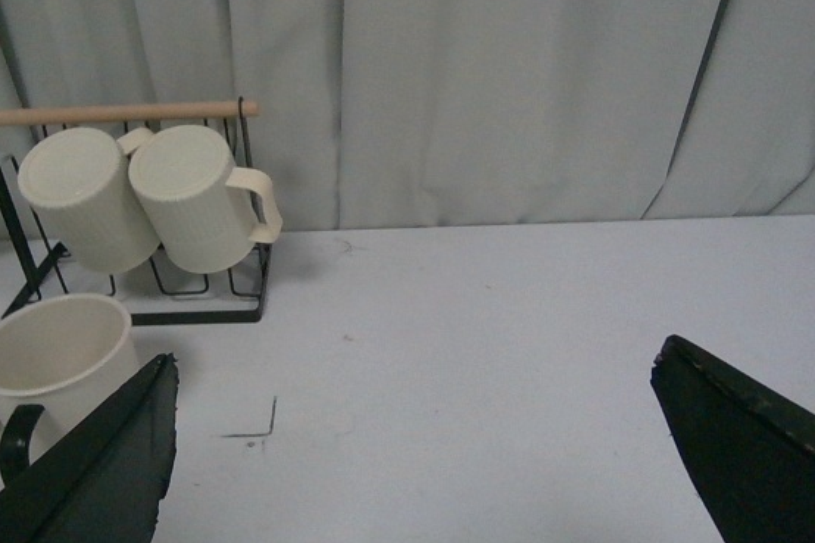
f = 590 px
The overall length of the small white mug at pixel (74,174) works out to 0.12 m.
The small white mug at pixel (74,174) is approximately 0.07 m in width.
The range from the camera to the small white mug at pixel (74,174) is 0.42 m.
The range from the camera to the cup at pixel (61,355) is 0.42 m.
